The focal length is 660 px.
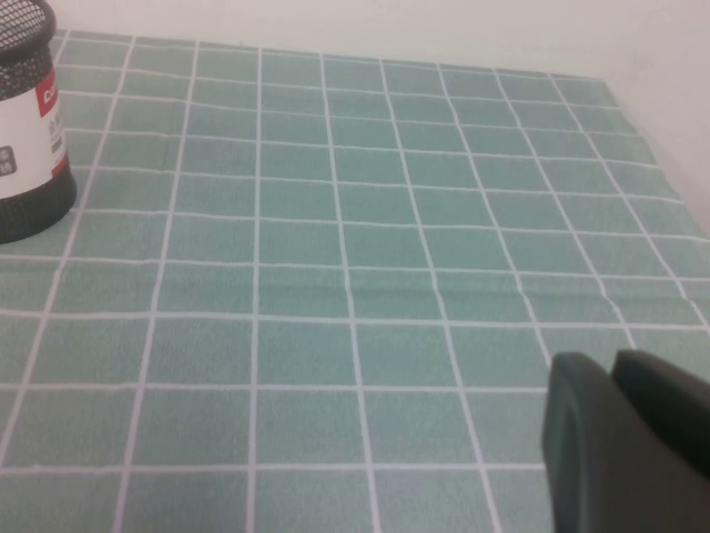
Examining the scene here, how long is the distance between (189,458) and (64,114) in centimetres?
31.4

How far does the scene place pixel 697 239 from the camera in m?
0.514

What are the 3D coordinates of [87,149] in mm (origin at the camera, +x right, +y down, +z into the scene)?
(-183, -88, 476)

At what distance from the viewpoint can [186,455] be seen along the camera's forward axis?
1.015 feet

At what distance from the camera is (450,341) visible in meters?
0.389

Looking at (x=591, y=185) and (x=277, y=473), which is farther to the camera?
(x=591, y=185)

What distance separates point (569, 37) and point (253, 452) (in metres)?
0.538

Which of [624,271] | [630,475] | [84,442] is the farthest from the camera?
[624,271]

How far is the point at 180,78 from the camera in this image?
573 mm

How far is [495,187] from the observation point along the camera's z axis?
1.718ft

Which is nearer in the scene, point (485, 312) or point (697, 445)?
point (697, 445)

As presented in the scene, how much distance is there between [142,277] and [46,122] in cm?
10.0

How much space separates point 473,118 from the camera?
605mm

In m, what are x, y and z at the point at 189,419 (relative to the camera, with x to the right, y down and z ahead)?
(-0.076, 0.070, 0.323)

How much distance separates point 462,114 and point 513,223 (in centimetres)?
16.1

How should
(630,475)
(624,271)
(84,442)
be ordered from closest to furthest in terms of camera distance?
(630,475) < (84,442) < (624,271)

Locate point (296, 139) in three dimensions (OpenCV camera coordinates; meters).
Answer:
(-0.039, -0.107, 0.528)

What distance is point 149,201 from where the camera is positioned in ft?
1.456

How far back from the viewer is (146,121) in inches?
20.23

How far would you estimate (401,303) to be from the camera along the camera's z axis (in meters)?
0.406

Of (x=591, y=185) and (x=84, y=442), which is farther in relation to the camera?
(x=591, y=185)

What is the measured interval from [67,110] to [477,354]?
35.5cm

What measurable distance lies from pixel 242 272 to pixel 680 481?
1.138 ft
